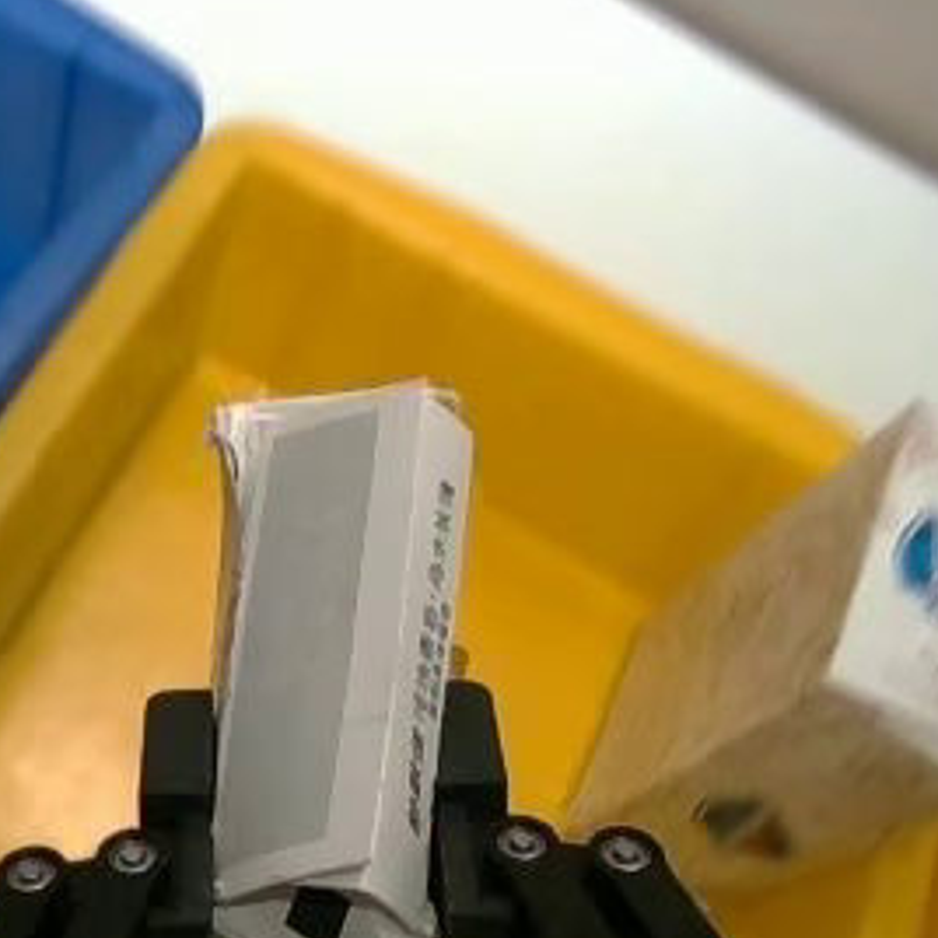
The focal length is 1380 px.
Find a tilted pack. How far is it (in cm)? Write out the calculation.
Location: (337, 638)
Opposite edges: (215, 699), (442, 699)
Size in the image = 442 - 215 = 227 px
Physical size ~ 2.8 cm
Depth = focal length * physical size / size in the image = 1380 * 2.8 / 227 = 17.0 cm
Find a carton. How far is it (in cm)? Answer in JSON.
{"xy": [855, 677], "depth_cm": 20.5}
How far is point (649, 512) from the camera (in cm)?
28.9
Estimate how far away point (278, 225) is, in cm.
27.4
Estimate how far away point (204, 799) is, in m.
0.163
